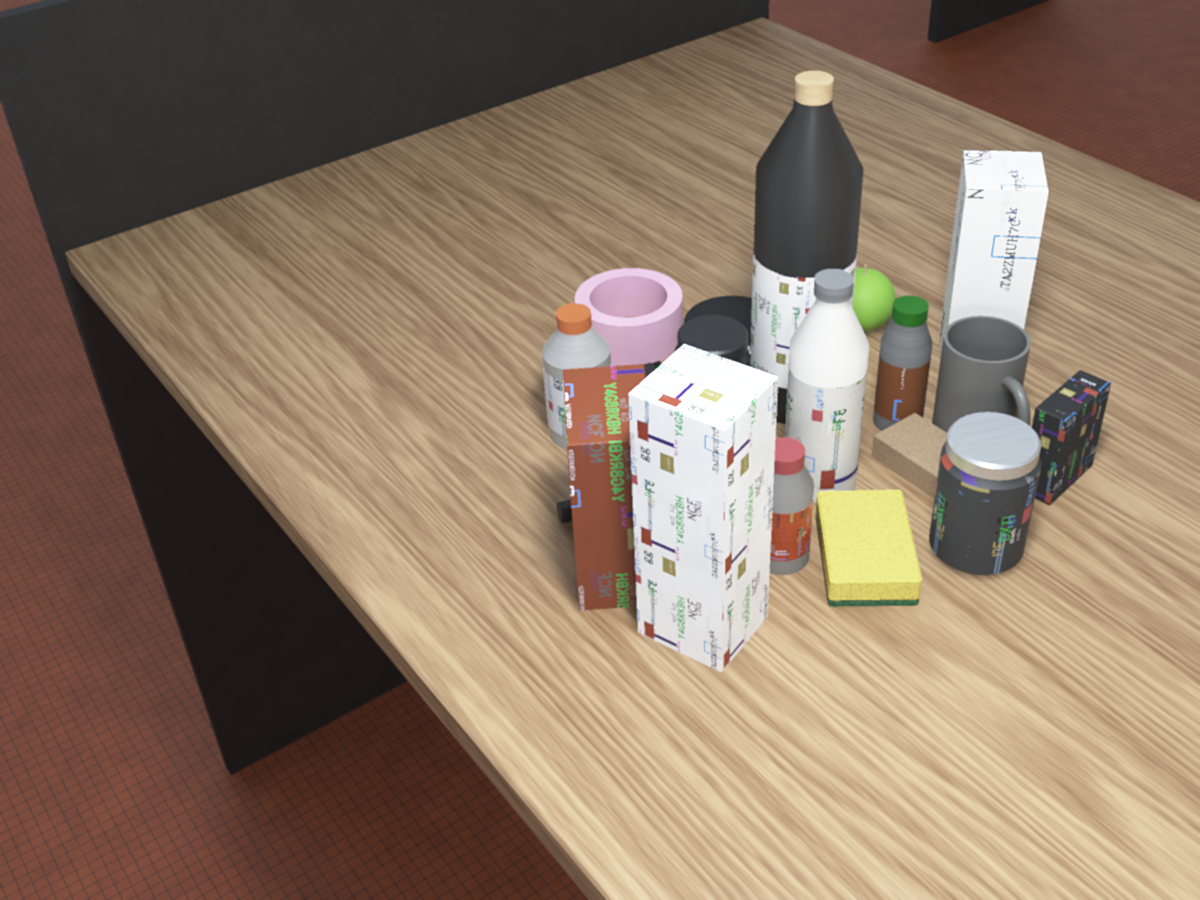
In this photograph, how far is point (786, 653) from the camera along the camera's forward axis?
1.023 metres

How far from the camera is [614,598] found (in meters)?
1.061

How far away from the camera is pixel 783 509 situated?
1046 millimetres

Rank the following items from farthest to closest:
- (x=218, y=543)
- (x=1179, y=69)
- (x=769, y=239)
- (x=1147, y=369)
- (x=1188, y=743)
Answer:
(x=1179, y=69), (x=218, y=543), (x=1147, y=369), (x=769, y=239), (x=1188, y=743)

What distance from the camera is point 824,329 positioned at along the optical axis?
3.483 ft

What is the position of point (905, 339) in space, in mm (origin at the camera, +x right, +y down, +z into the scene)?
(259, -94, 1163)

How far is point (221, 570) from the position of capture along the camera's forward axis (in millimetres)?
1909

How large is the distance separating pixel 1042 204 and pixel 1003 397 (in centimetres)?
16.7

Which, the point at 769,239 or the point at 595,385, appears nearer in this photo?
the point at 595,385

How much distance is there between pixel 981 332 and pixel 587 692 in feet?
1.551

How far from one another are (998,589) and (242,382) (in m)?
0.730

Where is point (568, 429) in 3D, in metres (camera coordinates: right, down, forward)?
(-0.022, -0.015, 0.978)

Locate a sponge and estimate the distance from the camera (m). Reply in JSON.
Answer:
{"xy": [867, 549], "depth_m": 1.066}

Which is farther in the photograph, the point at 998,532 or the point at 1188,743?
the point at 998,532

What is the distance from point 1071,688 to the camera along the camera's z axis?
985 millimetres

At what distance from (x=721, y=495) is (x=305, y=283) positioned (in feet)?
2.368

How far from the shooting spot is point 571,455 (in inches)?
38.21

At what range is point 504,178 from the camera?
5.380ft
